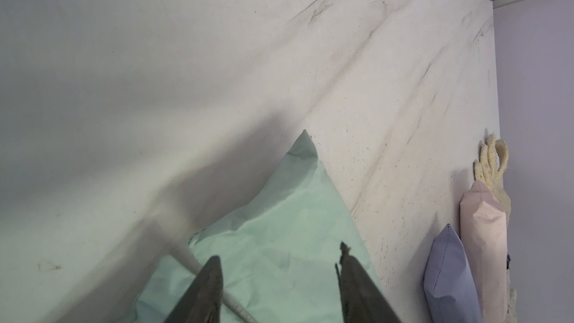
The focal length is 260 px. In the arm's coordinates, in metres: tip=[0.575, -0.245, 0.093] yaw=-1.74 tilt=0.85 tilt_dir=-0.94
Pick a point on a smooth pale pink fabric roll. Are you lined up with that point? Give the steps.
Smooth pale pink fabric roll: at (482, 212)
Spot straight below the gripper: (214, 229)
Offset right in the image ≈ 0.348 m
Offset up in the image ≈ -0.034 m, after correcting for the viewing angle (in raw pixels, the point is above the landing spot)
Image right, in the arm's axes = (cos(yaw), sin(yaw)) = (cos(-1.74), sin(-1.74)) = (-0.168, -0.986)
Image up, in the arm's axes = (-sin(yaw), cos(yaw)) = (0.986, -0.168)
Move = offset right * image right + offset up * image up = 0.348 * (-0.168, -0.986) + (-0.034) * (0.986, -0.168) = (-0.092, -0.337) m
Goal = tip + move = (0.575, -0.245) + (-0.092, -0.337) = (0.483, -0.582) m
Distance to move = sqrt((-0.092)^2 + (-0.337)^2) = 0.349 m
Lined up (within 0.02 m)? 0.349 >= 0.02, so no
